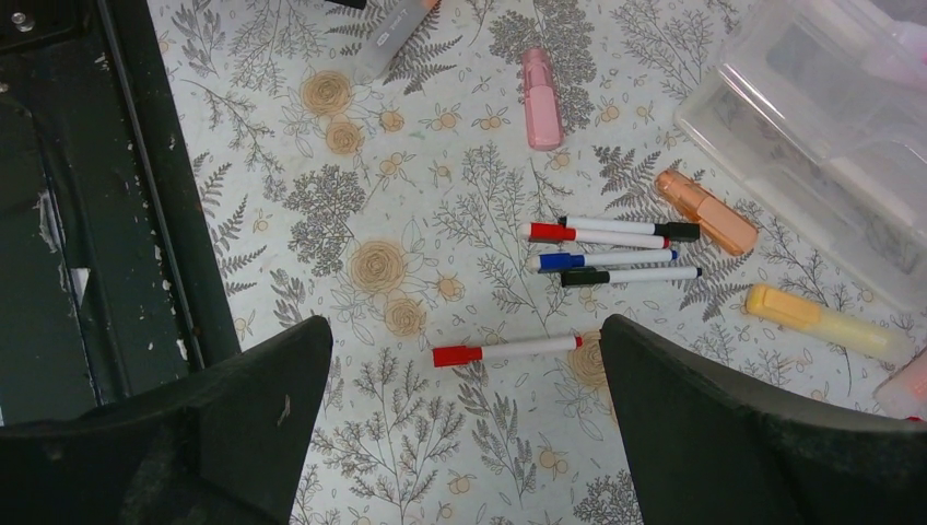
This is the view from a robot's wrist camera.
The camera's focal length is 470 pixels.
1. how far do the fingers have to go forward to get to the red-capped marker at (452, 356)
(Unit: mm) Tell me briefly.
About 79 mm.
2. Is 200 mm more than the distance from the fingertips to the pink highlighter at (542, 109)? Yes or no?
no
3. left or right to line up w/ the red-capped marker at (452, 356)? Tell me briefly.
It's left for the red-capped marker at (452, 356).
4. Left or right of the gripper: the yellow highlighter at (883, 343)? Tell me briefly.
The yellow highlighter at (883, 343)? right.
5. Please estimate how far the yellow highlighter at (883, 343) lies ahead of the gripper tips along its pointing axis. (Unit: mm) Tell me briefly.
92 mm or so.
